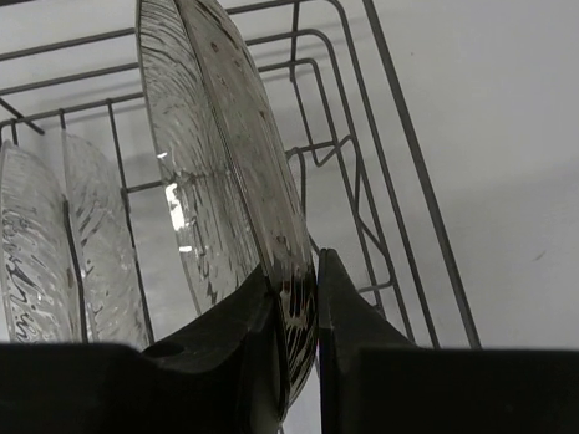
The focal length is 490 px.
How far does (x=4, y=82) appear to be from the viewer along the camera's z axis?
1.124 ft

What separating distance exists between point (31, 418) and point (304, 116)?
1.044 ft

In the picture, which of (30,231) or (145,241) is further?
(145,241)

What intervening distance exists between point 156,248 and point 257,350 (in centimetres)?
26.4

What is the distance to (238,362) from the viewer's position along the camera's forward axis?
0.221 ft

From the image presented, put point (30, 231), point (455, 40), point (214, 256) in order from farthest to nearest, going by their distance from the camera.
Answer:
point (455, 40) > point (30, 231) > point (214, 256)

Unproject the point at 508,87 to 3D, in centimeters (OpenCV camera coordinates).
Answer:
(16.3, -9.6, 34.8)

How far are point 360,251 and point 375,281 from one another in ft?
0.072

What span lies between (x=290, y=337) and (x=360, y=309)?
30mm

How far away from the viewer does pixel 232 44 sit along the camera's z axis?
0.438 feet

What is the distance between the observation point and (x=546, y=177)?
13.31 inches

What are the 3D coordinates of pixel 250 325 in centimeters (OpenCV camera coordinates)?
(-0.7, 1.9, 8.8)

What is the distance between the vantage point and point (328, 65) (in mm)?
346

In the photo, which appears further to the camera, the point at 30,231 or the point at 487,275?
the point at 487,275

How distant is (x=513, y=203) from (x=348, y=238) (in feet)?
0.399

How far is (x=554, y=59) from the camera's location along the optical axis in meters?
0.352

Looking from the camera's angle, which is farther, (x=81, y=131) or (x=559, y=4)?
(x=559, y=4)

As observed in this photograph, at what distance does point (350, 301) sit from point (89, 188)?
18.2 cm

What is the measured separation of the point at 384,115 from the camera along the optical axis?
34.3cm

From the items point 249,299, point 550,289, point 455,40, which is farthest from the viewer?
point 455,40

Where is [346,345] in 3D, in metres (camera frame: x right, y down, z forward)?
(0.009, 0.020, 0.077)

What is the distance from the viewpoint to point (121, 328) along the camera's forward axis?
0.232 metres

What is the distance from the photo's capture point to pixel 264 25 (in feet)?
1.151
